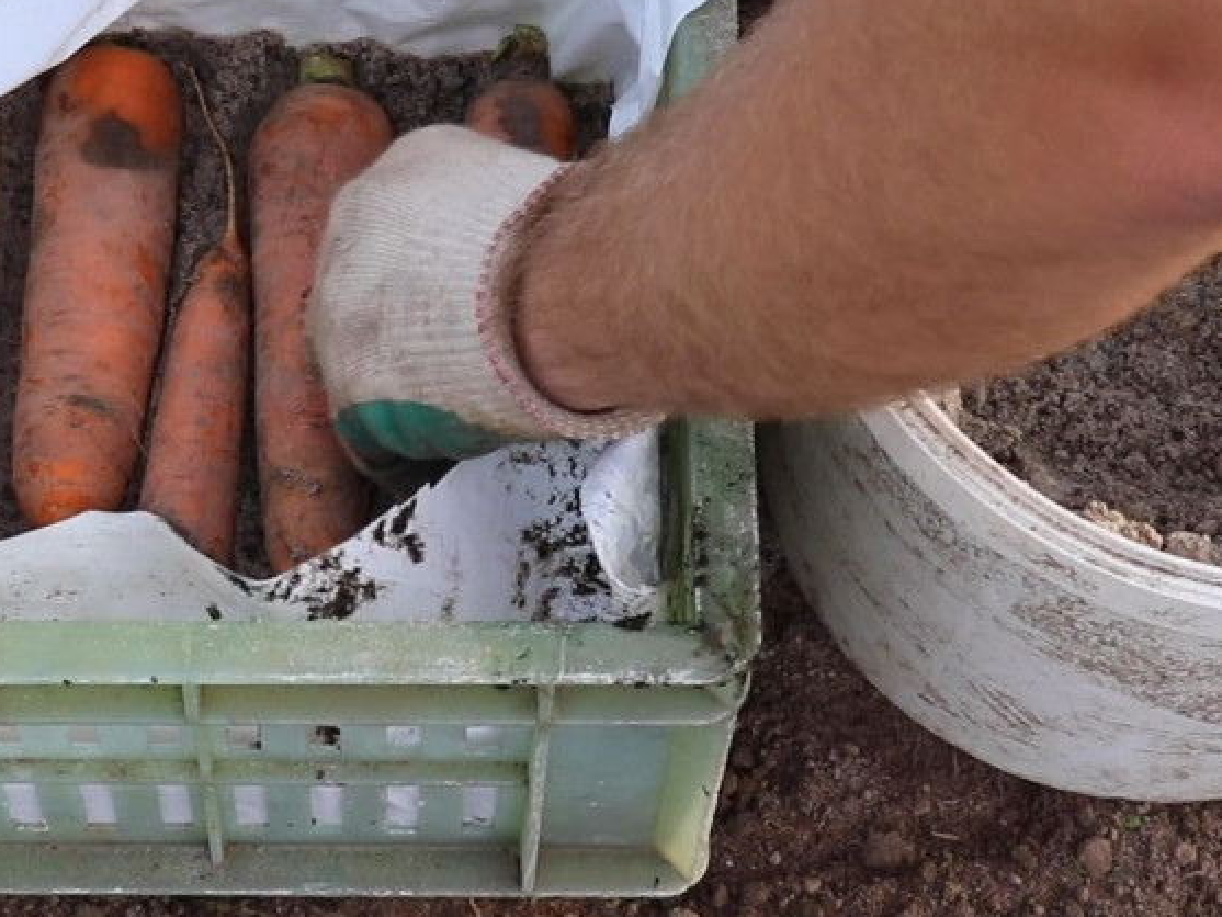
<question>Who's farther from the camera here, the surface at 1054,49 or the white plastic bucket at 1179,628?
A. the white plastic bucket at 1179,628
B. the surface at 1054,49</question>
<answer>A</answer>
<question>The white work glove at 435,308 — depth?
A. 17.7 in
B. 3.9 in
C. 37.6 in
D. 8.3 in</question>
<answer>C</answer>
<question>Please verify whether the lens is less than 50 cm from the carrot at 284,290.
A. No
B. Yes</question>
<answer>A</answer>
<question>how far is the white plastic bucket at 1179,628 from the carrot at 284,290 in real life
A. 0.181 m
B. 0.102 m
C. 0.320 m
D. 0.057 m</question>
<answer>C</answer>
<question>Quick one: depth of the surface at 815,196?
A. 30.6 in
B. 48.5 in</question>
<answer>A</answer>
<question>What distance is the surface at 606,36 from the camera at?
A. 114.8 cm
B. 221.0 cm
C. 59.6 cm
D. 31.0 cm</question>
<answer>A</answer>
